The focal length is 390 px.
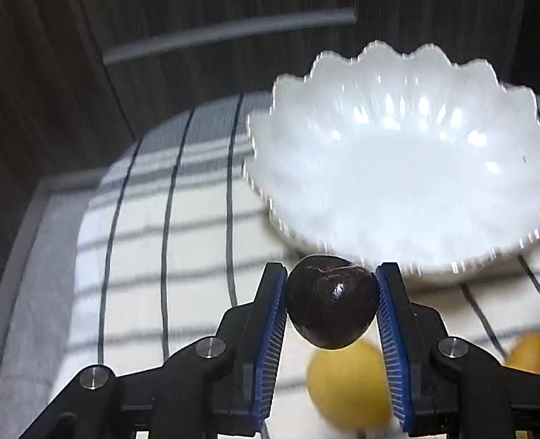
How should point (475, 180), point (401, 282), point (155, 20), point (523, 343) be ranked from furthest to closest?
point (155, 20) → point (475, 180) → point (523, 343) → point (401, 282)

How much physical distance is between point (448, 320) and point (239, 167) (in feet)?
0.83

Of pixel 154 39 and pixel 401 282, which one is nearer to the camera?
pixel 401 282

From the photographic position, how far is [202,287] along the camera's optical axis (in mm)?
327

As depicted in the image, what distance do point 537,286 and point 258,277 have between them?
0.767 ft

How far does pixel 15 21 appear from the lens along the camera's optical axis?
2.283 feet

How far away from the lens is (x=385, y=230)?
325 mm

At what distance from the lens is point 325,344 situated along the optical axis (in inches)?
4.48

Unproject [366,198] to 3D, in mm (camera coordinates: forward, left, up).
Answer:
(350, -87, 18)

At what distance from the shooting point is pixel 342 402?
210 millimetres

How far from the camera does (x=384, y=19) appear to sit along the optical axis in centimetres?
75.1

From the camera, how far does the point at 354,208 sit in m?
0.34

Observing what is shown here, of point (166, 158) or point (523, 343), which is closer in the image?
point (523, 343)

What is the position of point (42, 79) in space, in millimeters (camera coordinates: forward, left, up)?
(830, 588, 325)

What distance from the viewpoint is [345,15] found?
0.74 m

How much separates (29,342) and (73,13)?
79.8 cm

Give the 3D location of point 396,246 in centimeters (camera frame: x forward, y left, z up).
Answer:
(31.1, -10.3, -2.3)

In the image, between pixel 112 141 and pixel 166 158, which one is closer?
pixel 166 158

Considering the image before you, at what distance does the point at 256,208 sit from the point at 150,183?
130 mm

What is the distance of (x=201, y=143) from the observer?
0.45 m

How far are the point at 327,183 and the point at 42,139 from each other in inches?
37.55

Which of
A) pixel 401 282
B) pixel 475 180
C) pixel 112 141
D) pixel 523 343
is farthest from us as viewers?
pixel 112 141

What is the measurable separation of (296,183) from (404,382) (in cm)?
29.2
